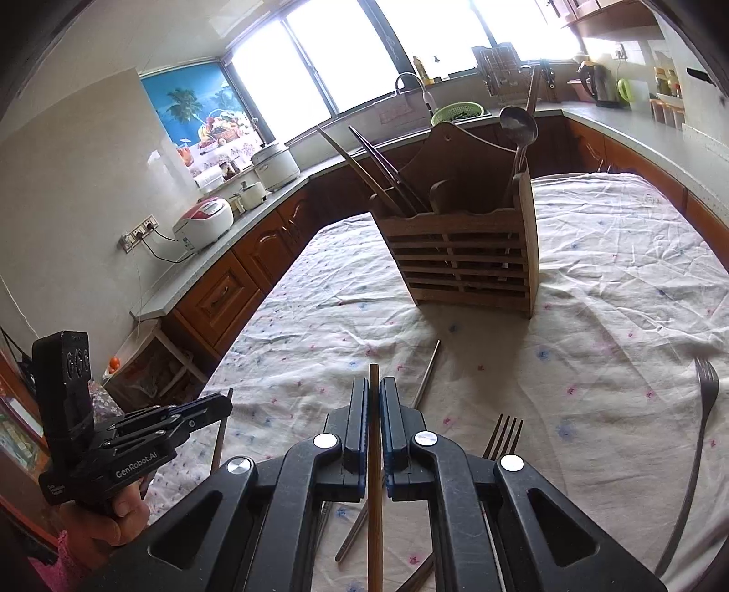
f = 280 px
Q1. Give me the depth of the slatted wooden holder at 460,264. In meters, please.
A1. 0.257 meters

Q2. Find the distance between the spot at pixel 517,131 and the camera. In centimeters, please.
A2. 16.3 centimeters

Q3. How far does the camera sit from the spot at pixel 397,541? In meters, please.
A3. 0.150 meters

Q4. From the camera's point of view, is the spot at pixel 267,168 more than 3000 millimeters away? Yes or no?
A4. No

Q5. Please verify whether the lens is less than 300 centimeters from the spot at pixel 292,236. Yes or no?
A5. Yes

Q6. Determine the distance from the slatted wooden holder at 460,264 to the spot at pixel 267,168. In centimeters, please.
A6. 171.3 centimeters

